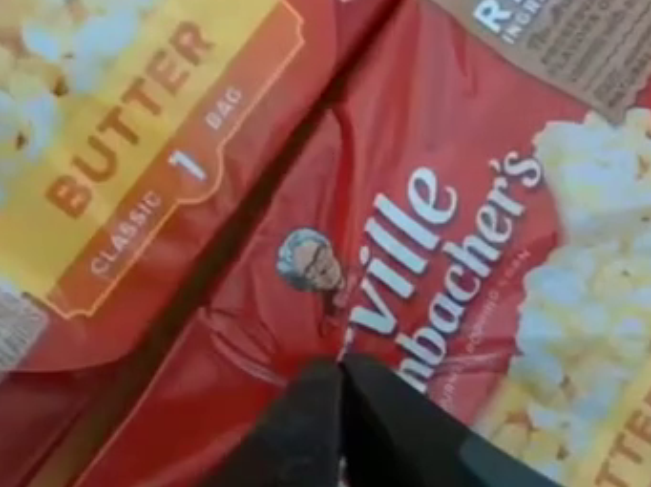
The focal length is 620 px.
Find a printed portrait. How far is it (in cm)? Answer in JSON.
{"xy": [312, 285], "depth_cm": 10.8}
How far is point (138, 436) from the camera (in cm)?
10.3
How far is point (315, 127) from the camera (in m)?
0.11
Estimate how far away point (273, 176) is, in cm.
10.8
